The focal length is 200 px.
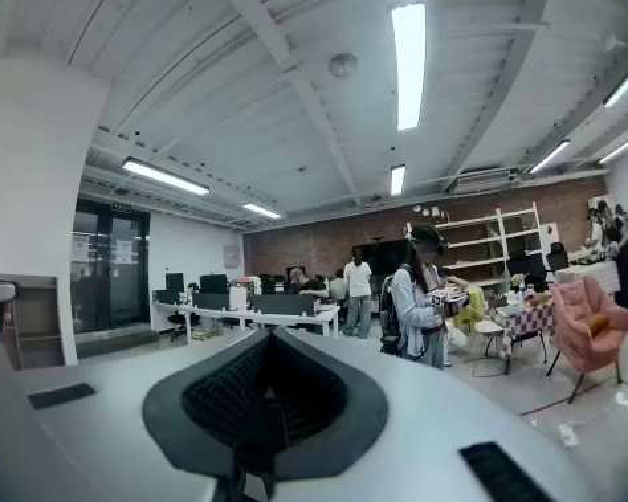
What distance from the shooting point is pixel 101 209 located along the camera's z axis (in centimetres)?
242.0

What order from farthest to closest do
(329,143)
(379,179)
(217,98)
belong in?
(379,179) → (329,143) → (217,98)

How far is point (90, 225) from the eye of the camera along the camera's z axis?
2.24 m

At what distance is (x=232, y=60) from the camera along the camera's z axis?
1056 millimetres

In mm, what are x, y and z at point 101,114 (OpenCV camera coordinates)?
(-2006, -1323, 1002)

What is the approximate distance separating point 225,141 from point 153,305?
3.50 meters

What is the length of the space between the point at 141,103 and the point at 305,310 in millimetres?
2754

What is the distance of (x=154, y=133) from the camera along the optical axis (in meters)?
1.56

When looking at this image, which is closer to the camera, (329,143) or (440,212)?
(329,143)

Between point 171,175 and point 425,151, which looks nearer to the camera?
point 171,175

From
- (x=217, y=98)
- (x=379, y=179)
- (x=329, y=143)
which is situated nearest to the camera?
(x=217, y=98)

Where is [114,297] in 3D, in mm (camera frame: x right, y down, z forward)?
(-3639, 978, 2606)

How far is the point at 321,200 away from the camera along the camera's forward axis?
467.7cm

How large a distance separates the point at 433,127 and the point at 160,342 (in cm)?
560.6

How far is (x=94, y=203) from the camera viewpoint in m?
2.29

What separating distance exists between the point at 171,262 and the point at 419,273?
456.4 centimetres

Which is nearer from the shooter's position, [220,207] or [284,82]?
[284,82]

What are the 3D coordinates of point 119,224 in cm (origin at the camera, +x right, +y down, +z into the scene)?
(-372.9, -45.4, 277.0)

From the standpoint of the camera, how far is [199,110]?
1.47 metres

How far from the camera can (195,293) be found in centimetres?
282.5

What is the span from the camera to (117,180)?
1925 mm

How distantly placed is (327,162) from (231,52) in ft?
7.00

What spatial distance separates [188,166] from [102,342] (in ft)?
11.43
